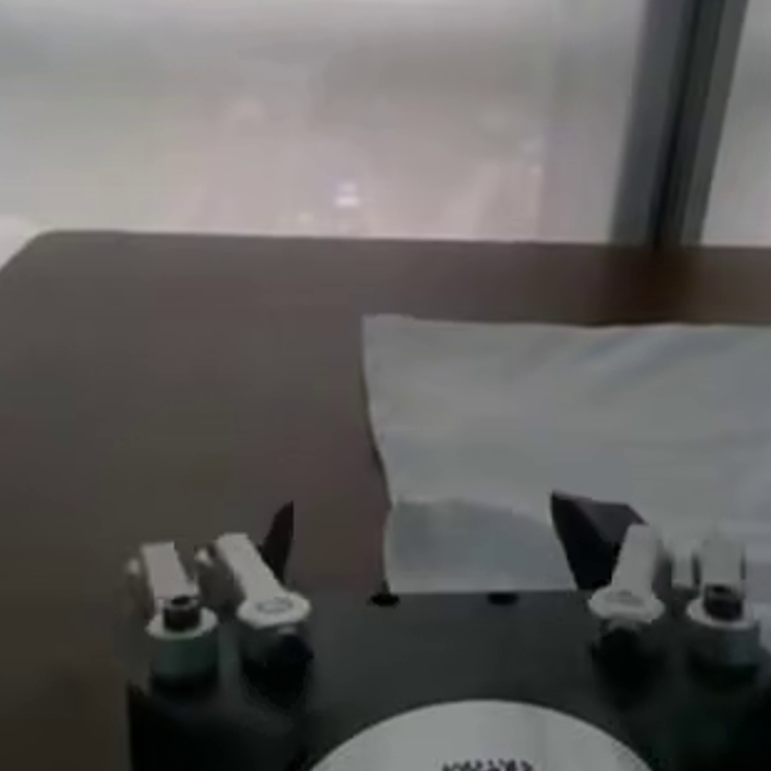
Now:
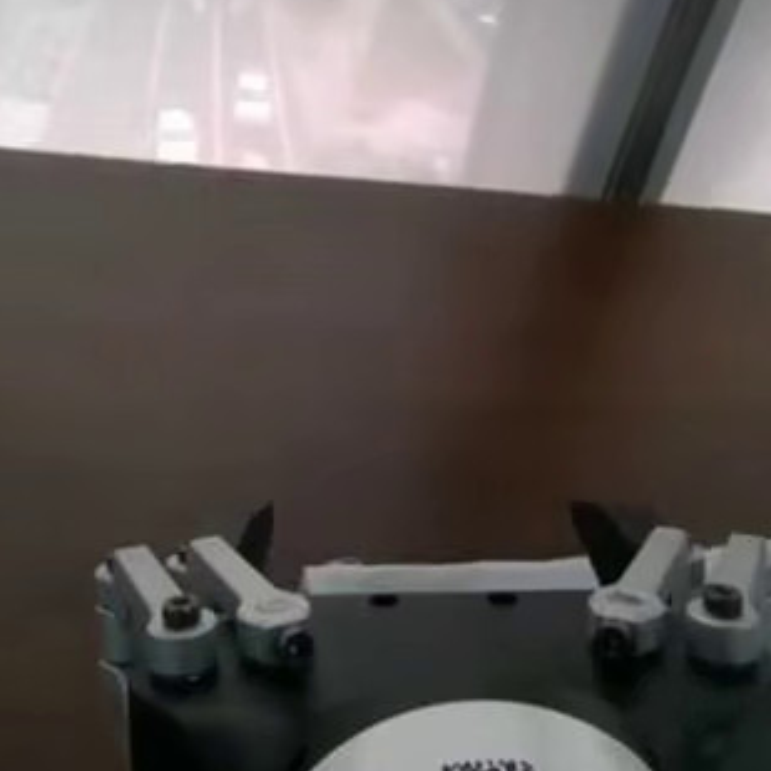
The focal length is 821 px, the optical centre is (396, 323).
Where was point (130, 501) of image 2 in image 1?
[255, 385]
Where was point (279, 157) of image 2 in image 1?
hidden
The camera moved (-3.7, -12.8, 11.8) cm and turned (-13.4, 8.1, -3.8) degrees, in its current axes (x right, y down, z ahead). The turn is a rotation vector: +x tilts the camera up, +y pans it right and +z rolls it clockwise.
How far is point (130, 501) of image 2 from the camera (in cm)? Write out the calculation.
Match in image 1: (255, 385)
Lens distortion: small
With the camera's turn undone = (255, 385) rotated by (13.4, -8.1, 3.8) degrees = (131, 176)
Parallax in y = 176 − 501 = -325 px
Pixels from centre = 176 − 323 = -147 px
Depth = (focal length × move down − pixels from centre × move ahead) / parallax = (821 × (-12.8) − (-147) × 11.8) / (-325) = (-10508.8 − (-1734.6)) / (-325) = -8774.2 / (-325) = 27.0 cm
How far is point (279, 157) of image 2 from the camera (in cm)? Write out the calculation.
Match in image 1: hidden, so can't triangulate
Estimated depth ≈ 63.6 cm
